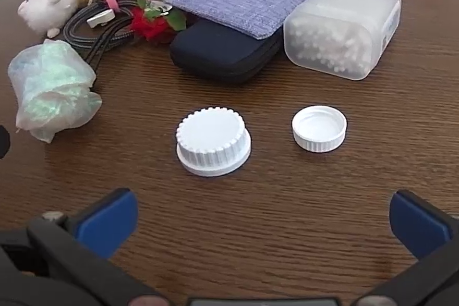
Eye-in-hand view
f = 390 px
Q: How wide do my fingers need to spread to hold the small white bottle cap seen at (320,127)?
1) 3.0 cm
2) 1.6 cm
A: 1
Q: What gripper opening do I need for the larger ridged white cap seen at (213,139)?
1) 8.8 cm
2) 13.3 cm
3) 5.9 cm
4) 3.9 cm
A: 4
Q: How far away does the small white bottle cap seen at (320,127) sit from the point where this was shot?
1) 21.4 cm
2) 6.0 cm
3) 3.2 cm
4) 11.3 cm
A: 1
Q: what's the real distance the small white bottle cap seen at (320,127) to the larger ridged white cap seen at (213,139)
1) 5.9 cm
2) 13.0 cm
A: 1
